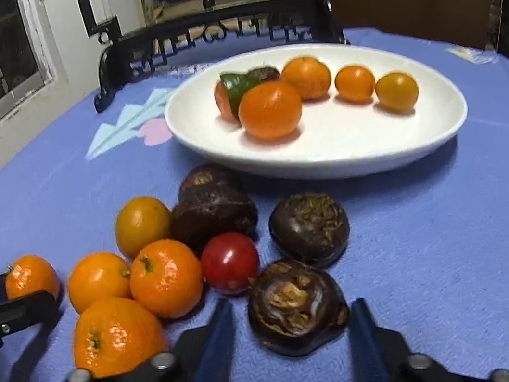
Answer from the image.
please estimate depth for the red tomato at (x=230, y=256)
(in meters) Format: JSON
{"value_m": 0.130}
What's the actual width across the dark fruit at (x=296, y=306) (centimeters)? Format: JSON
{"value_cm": 3.9}
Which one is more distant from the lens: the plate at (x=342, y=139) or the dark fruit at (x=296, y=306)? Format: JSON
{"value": "plate"}
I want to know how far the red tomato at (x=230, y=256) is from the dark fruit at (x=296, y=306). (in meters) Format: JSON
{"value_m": 0.038}
